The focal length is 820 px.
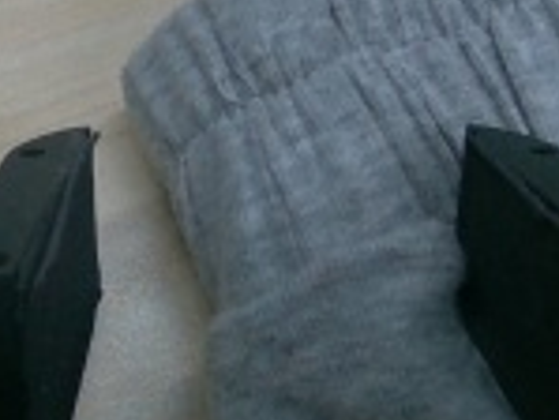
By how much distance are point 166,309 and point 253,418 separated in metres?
0.033

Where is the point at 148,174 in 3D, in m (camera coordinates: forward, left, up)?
(0.123, 0.020, 0.006)

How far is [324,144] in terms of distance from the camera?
0.338ft

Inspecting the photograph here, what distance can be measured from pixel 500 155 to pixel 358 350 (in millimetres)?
27

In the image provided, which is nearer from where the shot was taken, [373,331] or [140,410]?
[373,331]

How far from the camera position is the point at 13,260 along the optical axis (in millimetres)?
70

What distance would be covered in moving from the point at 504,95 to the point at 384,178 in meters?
0.028

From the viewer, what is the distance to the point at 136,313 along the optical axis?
12.1 centimetres

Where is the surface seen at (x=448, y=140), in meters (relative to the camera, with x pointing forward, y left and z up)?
(0.108, -0.022, 0.009)

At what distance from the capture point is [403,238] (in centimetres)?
9.9

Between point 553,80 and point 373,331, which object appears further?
point 553,80

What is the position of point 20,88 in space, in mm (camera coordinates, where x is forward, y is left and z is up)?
(129, 42, 20)

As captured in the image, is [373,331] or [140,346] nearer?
[373,331]

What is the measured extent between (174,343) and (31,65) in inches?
2.01

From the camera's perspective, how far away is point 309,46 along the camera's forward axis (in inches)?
4.38

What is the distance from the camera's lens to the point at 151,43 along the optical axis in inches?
4.41

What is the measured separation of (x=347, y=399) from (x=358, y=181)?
0.026m

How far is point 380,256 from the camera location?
9.7 centimetres

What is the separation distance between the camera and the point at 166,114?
0.358 feet

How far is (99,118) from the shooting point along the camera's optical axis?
13.0 cm
